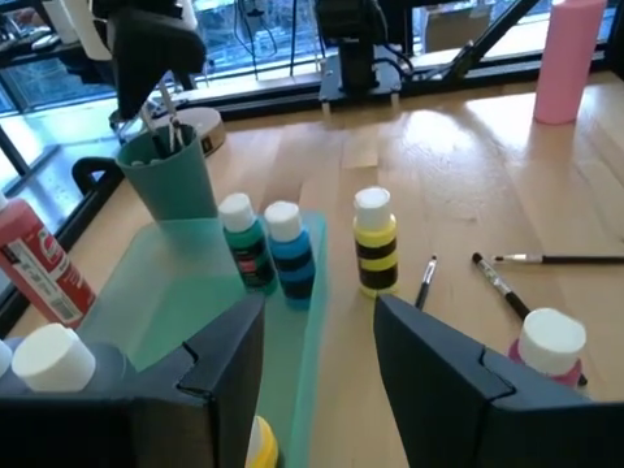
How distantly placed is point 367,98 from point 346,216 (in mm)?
275

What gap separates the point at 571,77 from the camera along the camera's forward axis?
50.8cm

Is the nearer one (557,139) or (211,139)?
(557,139)

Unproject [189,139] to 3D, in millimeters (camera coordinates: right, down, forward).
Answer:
(-128, -98, 429)

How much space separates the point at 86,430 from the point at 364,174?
50.7 cm

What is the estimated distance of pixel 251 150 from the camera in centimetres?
62.7

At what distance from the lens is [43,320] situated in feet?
1.363

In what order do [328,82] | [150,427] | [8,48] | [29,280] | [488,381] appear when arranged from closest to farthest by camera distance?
[150,427], [488,381], [29,280], [328,82], [8,48]

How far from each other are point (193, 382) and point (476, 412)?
0.041m

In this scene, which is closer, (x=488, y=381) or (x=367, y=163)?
(x=488, y=381)

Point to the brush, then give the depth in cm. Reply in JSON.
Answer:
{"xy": [168, 142], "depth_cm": 43.5}

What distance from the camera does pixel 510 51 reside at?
2.225 ft

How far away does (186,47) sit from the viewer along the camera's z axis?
0.912 ft

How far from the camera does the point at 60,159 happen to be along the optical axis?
2827 millimetres

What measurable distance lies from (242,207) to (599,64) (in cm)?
59.0

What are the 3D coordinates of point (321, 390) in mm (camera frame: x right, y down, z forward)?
(7, 117, 315)

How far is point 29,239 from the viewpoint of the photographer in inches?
13.11

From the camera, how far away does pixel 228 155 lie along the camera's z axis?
625mm
